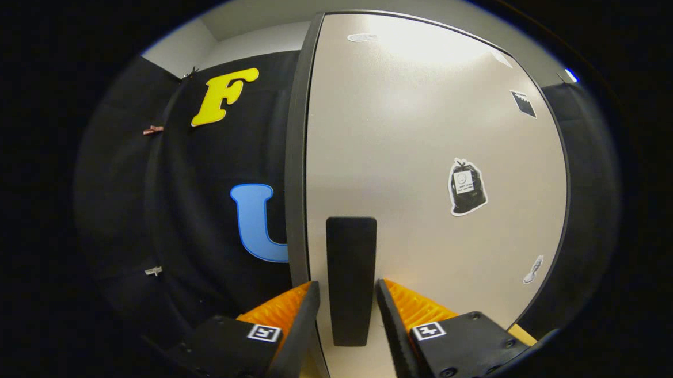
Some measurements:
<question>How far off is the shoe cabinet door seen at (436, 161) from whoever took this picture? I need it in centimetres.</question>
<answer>13.2cm</answer>
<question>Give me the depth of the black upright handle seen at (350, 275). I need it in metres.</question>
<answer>0.118m</answer>
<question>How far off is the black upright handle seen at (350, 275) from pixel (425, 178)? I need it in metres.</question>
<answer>0.100m</answer>
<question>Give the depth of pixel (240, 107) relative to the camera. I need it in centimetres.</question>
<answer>63.2cm</answer>
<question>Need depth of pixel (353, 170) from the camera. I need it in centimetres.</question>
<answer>13.7cm</answer>
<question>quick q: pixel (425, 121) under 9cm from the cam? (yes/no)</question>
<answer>no</answer>
